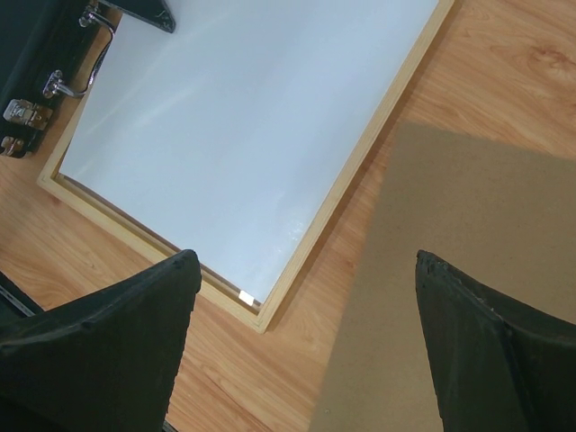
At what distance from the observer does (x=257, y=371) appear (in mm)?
418

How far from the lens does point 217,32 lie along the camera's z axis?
0.464 metres

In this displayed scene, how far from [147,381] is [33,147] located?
0.500 m

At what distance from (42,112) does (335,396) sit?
474mm

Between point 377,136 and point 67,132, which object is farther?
point 67,132

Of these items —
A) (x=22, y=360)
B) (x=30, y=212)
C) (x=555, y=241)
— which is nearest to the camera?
(x=22, y=360)

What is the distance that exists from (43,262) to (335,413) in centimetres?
39.1

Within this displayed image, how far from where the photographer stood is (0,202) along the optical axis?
1.705 feet

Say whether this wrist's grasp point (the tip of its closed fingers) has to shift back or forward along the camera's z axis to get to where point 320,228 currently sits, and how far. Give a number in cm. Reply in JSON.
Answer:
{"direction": "forward", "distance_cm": 24.8}

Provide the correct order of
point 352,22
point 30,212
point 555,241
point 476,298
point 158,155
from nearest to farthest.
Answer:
point 476,298
point 555,241
point 352,22
point 158,155
point 30,212

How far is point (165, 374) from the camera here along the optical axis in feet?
0.397

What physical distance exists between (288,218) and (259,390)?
0.611ft

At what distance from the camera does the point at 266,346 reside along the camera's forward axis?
0.418m

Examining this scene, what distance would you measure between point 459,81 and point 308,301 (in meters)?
0.283

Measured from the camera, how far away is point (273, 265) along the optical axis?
0.417 metres

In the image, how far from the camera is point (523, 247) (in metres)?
0.362

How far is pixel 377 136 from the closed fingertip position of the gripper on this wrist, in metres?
0.277

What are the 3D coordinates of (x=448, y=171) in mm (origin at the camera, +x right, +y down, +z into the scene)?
(166, -46, 385)

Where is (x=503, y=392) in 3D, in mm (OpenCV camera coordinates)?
(42, 34, 71)

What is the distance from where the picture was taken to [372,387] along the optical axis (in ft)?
1.262

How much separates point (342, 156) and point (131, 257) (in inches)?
10.70

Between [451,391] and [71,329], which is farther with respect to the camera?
[451,391]

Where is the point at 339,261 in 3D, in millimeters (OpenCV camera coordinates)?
(56, 48, 406)

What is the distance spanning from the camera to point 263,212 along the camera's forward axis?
16.84 inches

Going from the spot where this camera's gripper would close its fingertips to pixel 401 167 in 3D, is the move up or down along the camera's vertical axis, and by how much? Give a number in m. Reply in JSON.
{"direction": "up", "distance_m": 0.068}

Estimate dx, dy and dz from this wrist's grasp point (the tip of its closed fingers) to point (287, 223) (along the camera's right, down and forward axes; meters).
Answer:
(-0.006, -0.009, 0.269)

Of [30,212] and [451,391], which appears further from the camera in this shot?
[30,212]
